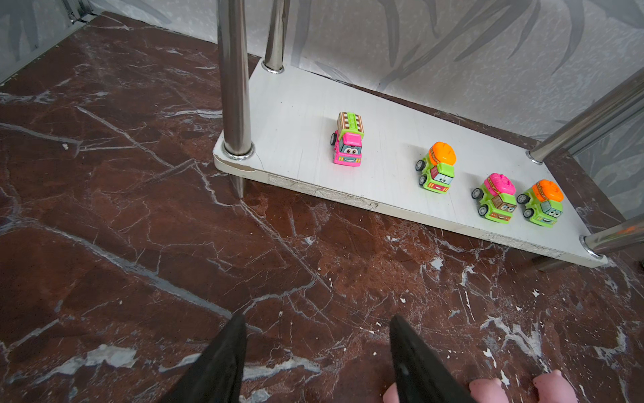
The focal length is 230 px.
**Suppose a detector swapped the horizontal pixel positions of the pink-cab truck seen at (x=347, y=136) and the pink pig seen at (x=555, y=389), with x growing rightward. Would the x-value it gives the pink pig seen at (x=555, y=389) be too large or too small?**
too small

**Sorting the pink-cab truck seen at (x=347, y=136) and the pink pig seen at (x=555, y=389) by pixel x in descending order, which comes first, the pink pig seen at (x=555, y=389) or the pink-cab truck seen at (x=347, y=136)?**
the pink pig

